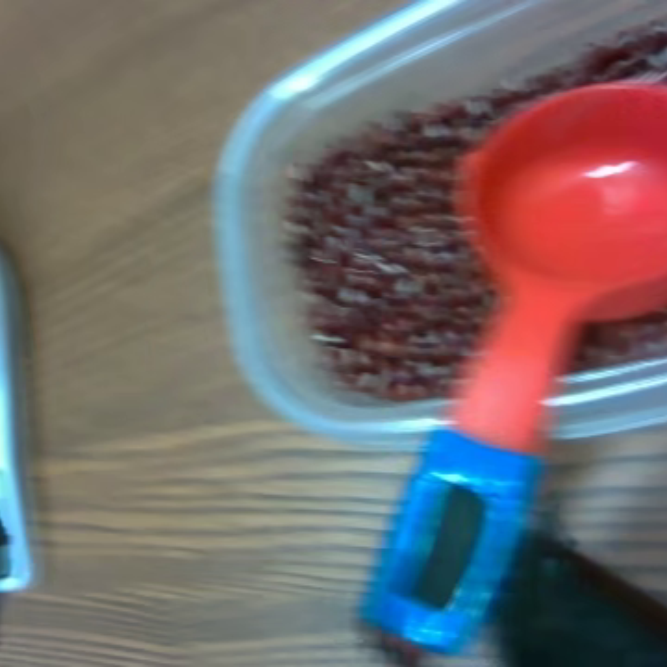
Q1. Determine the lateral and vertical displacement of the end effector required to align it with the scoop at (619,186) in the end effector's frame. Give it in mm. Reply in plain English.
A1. The sideways and vertical offset from the gripper's axis to the scoop at (619,186) is 99 mm right and 39 mm up.

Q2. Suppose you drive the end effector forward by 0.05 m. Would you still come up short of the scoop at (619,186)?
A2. yes

